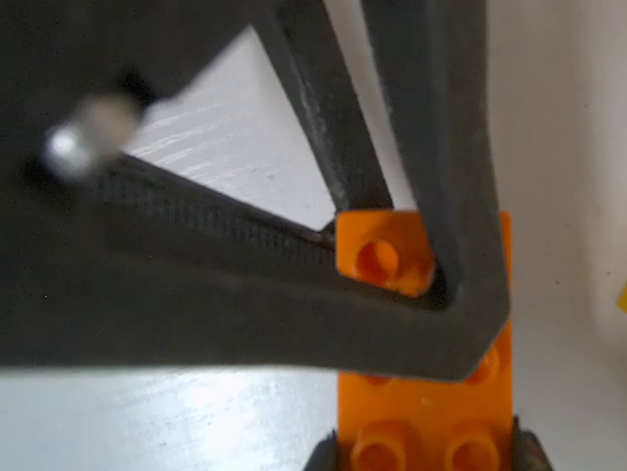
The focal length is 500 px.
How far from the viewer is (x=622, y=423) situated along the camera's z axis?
134 millimetres

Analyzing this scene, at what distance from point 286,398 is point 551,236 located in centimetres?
8.6

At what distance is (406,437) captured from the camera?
90mm

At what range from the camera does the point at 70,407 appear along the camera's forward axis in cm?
15.9

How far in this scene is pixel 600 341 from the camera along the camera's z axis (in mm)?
133

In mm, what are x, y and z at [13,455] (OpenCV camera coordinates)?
(-80, 55, 163)

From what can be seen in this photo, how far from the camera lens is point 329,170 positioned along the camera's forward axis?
0.312ft

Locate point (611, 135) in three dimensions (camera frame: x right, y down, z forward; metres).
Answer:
(0.084, -0.026, 0.127)

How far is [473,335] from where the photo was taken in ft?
0.23

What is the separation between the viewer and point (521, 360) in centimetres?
13.7

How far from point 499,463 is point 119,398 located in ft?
0.36

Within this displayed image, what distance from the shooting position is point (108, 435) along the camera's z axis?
0.519 feet

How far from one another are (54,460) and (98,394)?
0.02 metres

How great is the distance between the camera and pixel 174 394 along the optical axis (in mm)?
154

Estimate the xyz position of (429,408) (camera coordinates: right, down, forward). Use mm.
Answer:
(21, 28, 89)

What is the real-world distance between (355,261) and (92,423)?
0.11 m

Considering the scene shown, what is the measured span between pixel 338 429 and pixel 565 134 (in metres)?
0.10
